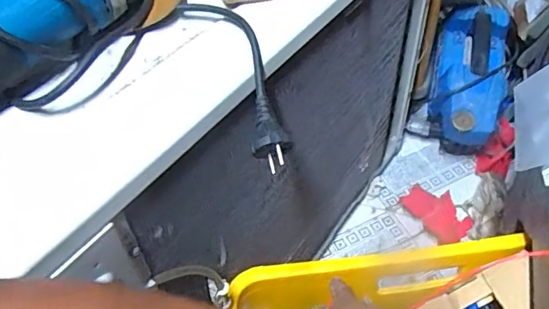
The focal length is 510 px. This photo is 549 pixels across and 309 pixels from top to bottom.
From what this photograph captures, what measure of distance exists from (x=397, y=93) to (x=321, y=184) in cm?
30.3

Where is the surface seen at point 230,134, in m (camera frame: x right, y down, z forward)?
(-0.040, -0.019, 0.471)

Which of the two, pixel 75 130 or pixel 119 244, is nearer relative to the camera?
pixel 119 244

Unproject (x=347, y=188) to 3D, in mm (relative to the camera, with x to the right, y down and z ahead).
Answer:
(128, 60, 887)

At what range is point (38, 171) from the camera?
1.523 feet

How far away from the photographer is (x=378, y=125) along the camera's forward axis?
34.43 inches

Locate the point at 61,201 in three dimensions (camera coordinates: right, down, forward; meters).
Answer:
(-0.190, 0.042, 0.473)

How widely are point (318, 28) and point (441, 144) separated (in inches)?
25.46

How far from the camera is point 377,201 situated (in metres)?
1.002

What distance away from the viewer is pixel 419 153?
1.088 m

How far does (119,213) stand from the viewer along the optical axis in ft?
1.274

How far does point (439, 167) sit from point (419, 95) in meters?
0.164

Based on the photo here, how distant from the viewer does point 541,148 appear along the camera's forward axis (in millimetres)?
526

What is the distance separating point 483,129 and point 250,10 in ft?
1.993

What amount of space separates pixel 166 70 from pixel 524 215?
20.07 inches

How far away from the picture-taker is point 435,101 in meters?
1.009

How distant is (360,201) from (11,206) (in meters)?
0.663

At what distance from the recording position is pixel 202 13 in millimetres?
494

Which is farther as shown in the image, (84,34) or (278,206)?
(278,206)

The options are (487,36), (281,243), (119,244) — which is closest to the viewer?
(119,244)

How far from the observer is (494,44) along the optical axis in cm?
105.4

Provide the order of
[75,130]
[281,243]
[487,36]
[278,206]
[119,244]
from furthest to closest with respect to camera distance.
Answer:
[487,36]
[281,243]
[278,206]
[75,130]
[119,244]

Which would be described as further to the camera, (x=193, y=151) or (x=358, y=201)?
(x=358, y=201)
